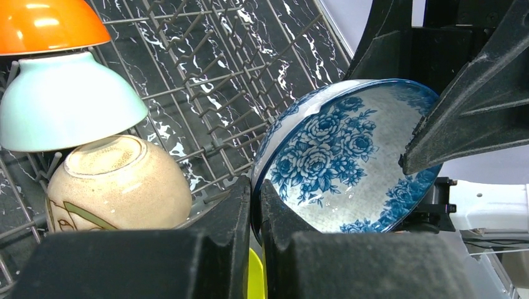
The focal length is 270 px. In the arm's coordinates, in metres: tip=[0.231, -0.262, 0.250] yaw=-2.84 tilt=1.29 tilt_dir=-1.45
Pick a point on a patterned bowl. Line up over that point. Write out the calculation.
Patterned bowl: pixel (337, 139)
Going straight down, the gripper lands at: (161, 222)
Error right in the image ≈ 0.041 m
Error up in the image ≈ 0.026 m
Image right, in the arm's axes = (cos(yaw), sin(yaw)) = (cos(-2.84), sin(-2.84)) = (-0.955, -0.297)
Image up, in the arm's axes = (-sin(yaw), cos(yaw)) = (0.297, -0.955)
Move = error right × image right + error up × image up = 0.041 × (-0.955, -0.297) + 0.026 × (0.297, -0.955) = (-0.031, -0.037) m
Target = tip + move = (0.231, -0.262) + (-0.031, -0.037) = (0.200, -0.299) m
Distance to move = √((-0.031)² + (-0.037)²) = 0.048 m
Lined up before moving (within 0.02 m)? 0.048 ≥ 0.02, so no
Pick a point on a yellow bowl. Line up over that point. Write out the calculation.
Yellow bowl: pixel (256, 275)
Going straight down, the gripper lands at: (161, 222)
Error right in the image ≈ 0.112 m
Error up in the image ≈ -0.062 m
Image right, in the arm's axes = (cos(yaw), sin(yaw)) = (cos(-2.84), sin(-2.84)) = (-0.955, -0.297)
Image up, in the arm's axes = (-sin(yaw), cos(yaw)) = (0.297, -0.955)
Move = error right × image right + error up × image up = 0.112 × (-0.955, -0.297) + (-0.062) × (0.297, -0.955) = (-0.125, 0.026) m
Target = tip + move = (0.231, -0.262) + (-0.125, 0.026) = (0.106, -0.236) m
Distance to move = √((-0.125)² + 0.026²) = 0.128 m
Lined up before moving (within 0.02 m)? 0.128 ≥ 0.02, so no
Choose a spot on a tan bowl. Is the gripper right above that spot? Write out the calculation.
Tan bowl: pixel (118, 187)
Going straight down, the gripper lands at: (161, 222)
Error right in the image ≈ -0.062 m
Error up in the image ≈ 0.008 m
Image right, in the arm's axes = (cos(yaw), sin(yaw)) = (cos(-2.84), sin(-2.84)) = (-0.955, -0.297)
Image up, in the arm's axes = (-sin(yaw), cos(yaw)) = (0.297, -0.955)
Move = error right × image right + error up × image up = -0.062 × (-0.955, -0.297) + 0.008 × (0.297, -0.955) = (0.062, 0.011) m
Target = tip + move = (0.231, -0.262) + (0.062, 0.011) = (0.293, -0.251) m
Distance to move = √(0.062² + 0.011²) = 0.063 m
Lined up (within 0.02 m)? 0.063 ≥ 0.02, so no
